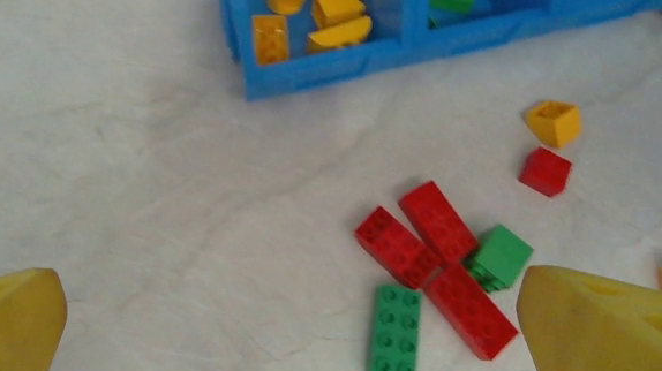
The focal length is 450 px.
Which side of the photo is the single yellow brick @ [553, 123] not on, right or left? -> left
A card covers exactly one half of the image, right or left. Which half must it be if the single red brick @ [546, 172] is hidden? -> right
